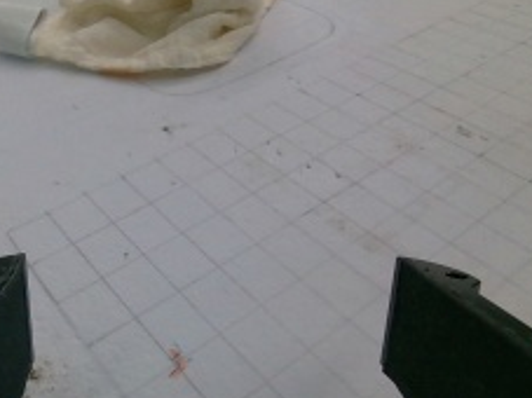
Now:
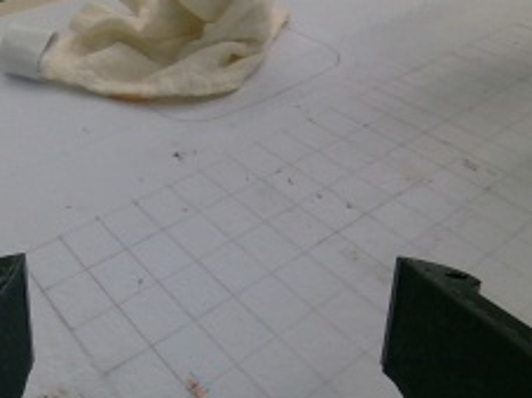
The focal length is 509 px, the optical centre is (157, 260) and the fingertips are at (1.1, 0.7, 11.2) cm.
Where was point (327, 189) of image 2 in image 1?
[316, 159]
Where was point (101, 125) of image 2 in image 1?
[91, 101]
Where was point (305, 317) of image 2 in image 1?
[290, 286]
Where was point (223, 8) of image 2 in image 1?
out of view
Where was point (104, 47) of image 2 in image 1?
[93, 23]
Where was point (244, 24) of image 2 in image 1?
out of view
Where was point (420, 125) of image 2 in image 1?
[414, 92]
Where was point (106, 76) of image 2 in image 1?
[96, 51]
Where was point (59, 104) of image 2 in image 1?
[49, 81]
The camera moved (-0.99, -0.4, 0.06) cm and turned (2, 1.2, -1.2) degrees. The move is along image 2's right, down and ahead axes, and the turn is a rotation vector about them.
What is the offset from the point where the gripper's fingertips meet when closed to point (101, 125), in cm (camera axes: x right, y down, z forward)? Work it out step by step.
In image 1: (91, 101)
Lens distortion: small
With the camera's turn undone = (91, 101) rotated by (-2, -1.2, 1.2) degrees = (84, 118)
Shift in x = 84 − 101 = -17 px
Pixels from centre = 84 − 157 = -73 px
Depth = (focal length × move right − pixels from centre × move ahead) ÷ shift = (509 × (-0.99) − (-73) × 0.06) ÷ (-17) = (-503.91 − (-4.38)) ÷ (-17) = -499.53 ÷ (-17) = 29.4 cm
Right of the camera = (x − centre x) × depth ÷ focal length = (101 − 157) × 29.4 ÷ 509 = -3.2 cm
Down from the camera = (y − centre y) × depth ÷ focal length = (125 − 260) × 29.4 ÷ 509 = -7.8 cm
From the fingertips = (right, down, depth) − fingertips = (-3.2, -7.8, 29.4) − (1.1, 0.7, 11.2) = (-4.3, -8.5, 18.2) cm
Is that point where the fingertips would close? no
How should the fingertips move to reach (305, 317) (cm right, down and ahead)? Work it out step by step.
In image 1: (290, 286)
Lens distortion: small
With the camera's turn undone = (290, 286) rotated by (-2, -1.2, 1.2) degrees = (278, 306)
Shift in x = 278 − 305 = -27 px
Pixels from centre = 278 − 157 = 121 px
Depth = (focal length × move right − pixels from centre × move ahead) ÷ shift = (509 × (-0.99) − 121 × 0.06) ÷ (-27) = (-503.91 − 7.26) ÷ (-27) = -511.17 ÷ (-27) = 18.9 cm
Right of the camera = (x − centre x) × depth ÷ focal length = (305 − 157) × 18.9 ÷ 509 = 5.5 cm
Down from the camera = (y − centre y) × depth ÷ focal length = (317 − 260) × 18.9 ÷ 509 = 2.1 cm
From the fingertips = (right, down, depth) − fingertips = (5.5, 2.1, 18.9) − (1.1, 0.7, 11.2) = (4.4, 1.4, 7.7) cm
Is that point where the fingertips would close? no
